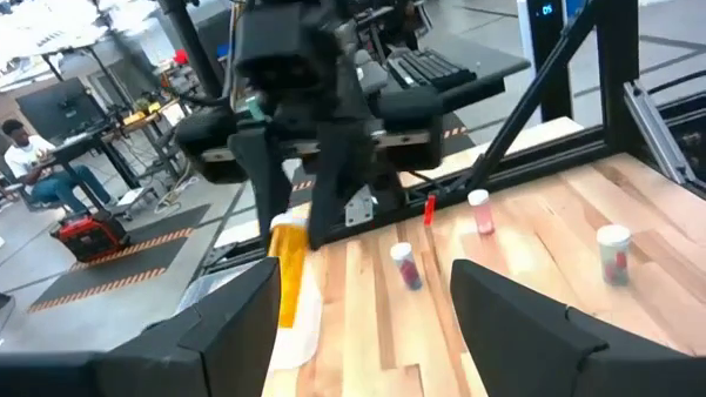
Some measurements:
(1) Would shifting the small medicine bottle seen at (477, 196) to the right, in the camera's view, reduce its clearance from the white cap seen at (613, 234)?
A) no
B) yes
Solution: B) yes
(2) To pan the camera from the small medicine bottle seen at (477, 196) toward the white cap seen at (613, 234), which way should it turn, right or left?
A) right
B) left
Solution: A) right
